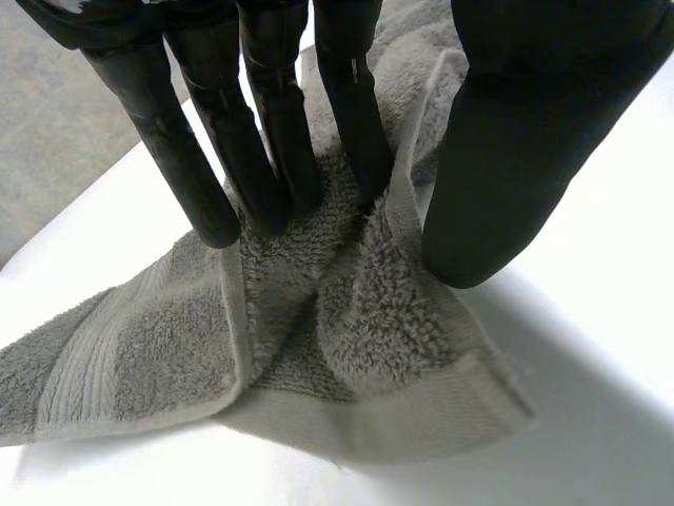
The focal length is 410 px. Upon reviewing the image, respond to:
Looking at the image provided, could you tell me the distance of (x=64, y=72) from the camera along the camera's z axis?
1.941 ft

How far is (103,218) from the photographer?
54.2 cm

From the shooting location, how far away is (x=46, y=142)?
2.025 ft

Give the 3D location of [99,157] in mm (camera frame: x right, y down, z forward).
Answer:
(-382, -159, 658)

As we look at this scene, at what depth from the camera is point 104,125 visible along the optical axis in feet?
2.11

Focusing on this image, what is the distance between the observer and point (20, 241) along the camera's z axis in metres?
0.65

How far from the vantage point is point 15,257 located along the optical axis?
0.64 meters

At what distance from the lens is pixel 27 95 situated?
584mm

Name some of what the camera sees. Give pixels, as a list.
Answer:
- towel (370, 315)

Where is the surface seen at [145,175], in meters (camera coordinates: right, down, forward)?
(-0.262, -0.111, 0.562)

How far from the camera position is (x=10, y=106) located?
1.906 feet
